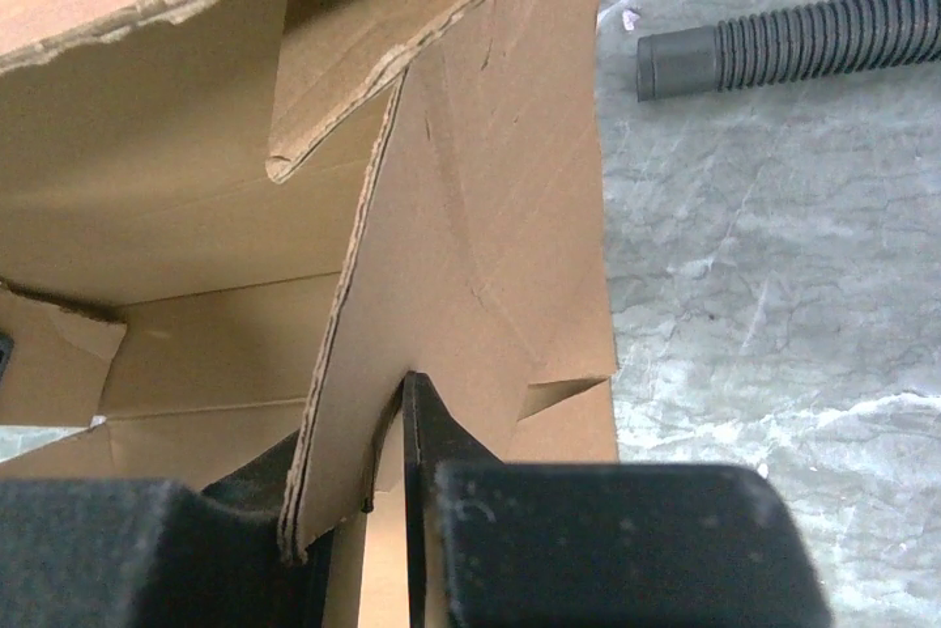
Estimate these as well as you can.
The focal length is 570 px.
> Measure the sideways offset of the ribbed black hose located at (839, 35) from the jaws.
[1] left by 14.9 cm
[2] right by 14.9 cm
2
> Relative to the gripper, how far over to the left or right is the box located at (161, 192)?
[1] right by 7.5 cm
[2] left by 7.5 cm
2
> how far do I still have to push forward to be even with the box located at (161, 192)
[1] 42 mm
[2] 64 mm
2
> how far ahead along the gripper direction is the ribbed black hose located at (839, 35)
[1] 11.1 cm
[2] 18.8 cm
1
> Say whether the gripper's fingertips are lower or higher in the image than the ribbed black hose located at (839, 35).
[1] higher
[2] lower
2
